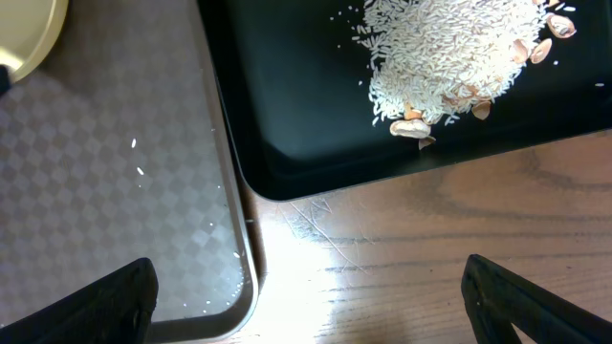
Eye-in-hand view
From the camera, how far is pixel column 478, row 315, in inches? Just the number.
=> 3.3
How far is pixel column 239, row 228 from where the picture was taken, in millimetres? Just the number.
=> 247
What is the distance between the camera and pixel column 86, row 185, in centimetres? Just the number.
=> 25.4
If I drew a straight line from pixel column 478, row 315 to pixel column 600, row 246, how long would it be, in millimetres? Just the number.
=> 228
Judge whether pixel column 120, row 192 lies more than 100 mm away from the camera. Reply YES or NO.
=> YES
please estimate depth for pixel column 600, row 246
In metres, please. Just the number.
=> 0.230
